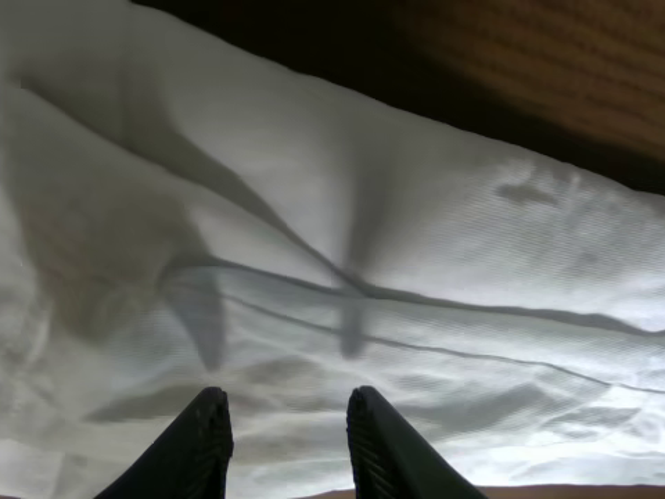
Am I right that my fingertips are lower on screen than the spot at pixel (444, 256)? yes
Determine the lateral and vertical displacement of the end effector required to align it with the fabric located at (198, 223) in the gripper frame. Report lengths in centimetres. 1.7 cm left and 3.8 cm up
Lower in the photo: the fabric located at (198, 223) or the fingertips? the fingertips
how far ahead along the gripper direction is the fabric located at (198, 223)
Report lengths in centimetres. 1.1 cm
